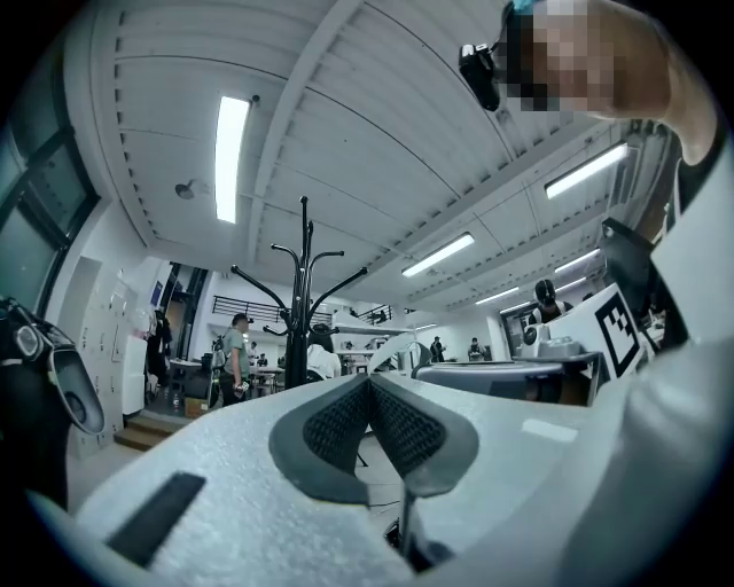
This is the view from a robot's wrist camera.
| distance camera to the coat rack at 299,297 | 0.47 meters |
| pixel 315,231 camera distance | 2.16 meters |
| nearest to cam (pixel 392,266|pixel 465,296) | pixel 392,266 |
| camera range to pixel 494,286 | 3.87 meters |
| more distant of pixel 442,237 / pixel 518,300 | pixel 518,300 |
| pixel 315,231 → the coat rack at 299,297 length | 1.92 meters |
| pixel 406,233 range from camera | 2.29 meters |
| point-to-point distance pixel 465,296–pixel 392,266 | 2.46 meters |
